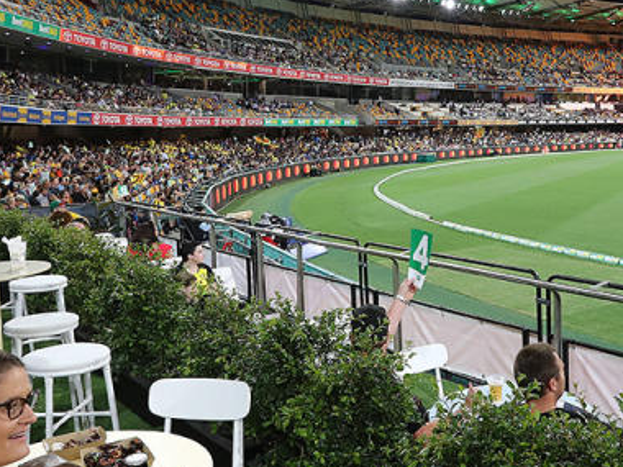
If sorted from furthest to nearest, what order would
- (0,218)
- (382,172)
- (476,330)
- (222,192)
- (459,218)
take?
(382,172), (222,192), (459,218), (0,218), (476,330)

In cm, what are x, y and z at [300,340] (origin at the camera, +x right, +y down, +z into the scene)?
(-3, 62, 417)

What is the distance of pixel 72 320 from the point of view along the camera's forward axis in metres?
6.27

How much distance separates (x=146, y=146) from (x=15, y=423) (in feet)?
121

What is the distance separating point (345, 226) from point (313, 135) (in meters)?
36.2

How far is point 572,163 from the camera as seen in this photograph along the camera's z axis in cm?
3695

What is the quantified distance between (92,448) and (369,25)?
210ft

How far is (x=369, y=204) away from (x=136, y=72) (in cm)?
2505

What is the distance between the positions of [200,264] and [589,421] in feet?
23.6

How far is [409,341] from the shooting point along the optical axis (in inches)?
296

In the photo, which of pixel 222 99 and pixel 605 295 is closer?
pixel 605 295

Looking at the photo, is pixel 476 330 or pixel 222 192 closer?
pixel 476 330

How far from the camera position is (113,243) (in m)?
9.59

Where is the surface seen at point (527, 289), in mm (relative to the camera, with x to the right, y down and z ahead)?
(3573, 925, 11020)

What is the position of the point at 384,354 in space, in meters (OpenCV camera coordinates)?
(0.40, 0.64, 3.66)

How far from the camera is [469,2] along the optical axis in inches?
2441

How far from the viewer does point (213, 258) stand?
10275 millimetres

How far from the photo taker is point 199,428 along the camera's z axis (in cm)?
490

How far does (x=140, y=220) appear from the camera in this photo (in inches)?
533

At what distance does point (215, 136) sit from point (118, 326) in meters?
40.8

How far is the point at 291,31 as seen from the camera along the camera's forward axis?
57215 millimetres

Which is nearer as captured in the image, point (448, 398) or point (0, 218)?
point (448, 398)

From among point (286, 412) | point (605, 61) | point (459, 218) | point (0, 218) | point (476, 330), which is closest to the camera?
point (286, 412)
